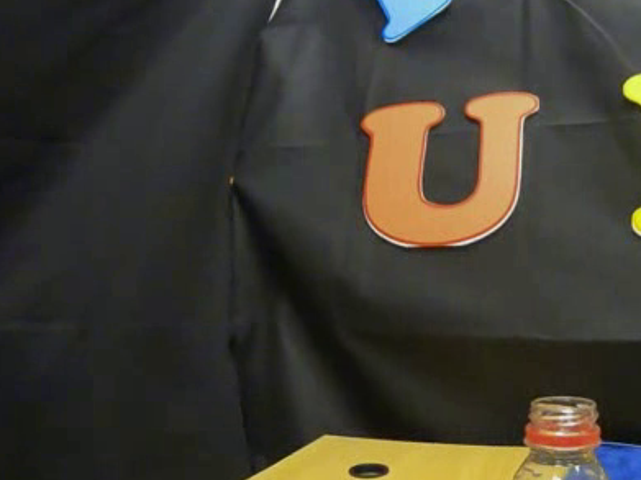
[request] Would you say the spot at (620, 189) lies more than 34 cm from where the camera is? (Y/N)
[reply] Y
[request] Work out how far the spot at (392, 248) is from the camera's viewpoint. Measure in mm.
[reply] Somewhere near 778 mm.
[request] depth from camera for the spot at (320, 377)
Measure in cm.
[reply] Looks like 82.2 cm.
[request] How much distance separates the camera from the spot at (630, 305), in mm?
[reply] About 574 mm from the camera.
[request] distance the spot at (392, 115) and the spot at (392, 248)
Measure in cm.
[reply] It comes to 26.0 cm.
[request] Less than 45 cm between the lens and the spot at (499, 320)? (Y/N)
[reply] N
